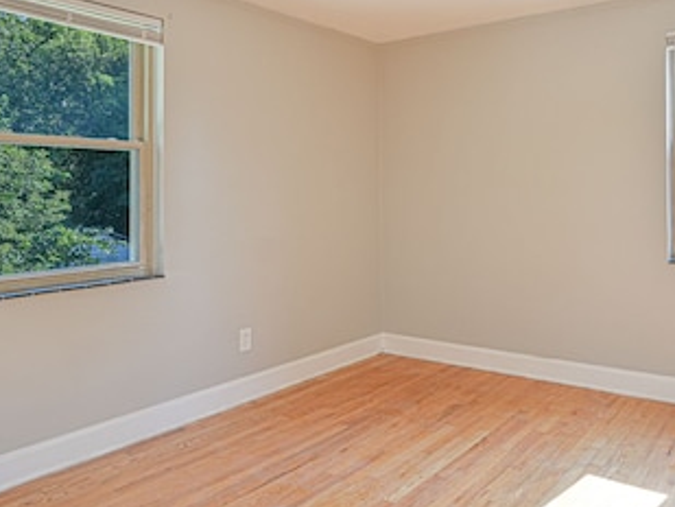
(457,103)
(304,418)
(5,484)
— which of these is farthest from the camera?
(457,103)

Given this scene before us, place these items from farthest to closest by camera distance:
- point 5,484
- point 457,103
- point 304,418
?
point 457,103 > point 304,418 > point 5,484

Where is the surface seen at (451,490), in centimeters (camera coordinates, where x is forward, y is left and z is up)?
(279, -50, -99)

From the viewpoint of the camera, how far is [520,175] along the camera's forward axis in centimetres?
413

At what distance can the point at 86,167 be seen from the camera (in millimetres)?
3252

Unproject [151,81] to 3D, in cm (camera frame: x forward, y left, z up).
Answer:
(342, 96, 91)

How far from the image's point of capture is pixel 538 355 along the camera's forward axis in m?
4.18

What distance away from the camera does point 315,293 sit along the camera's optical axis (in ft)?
14.6

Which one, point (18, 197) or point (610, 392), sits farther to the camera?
point (610, 392)

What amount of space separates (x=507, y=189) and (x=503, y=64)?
848 mm

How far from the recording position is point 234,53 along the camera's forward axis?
3.76m

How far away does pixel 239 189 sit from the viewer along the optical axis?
3.88 m

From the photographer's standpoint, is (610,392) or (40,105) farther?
(610,392)

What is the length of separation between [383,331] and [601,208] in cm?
196

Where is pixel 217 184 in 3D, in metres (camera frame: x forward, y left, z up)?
(3.76, 0.67, 0.41)

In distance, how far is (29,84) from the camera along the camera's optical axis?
3003mm

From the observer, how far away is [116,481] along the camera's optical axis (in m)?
3.06

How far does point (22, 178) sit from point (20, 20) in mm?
702

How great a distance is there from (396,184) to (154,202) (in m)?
1.94

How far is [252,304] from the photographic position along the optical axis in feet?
13.2

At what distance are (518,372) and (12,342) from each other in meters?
2.92

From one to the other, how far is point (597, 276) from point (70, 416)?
9.69 feet
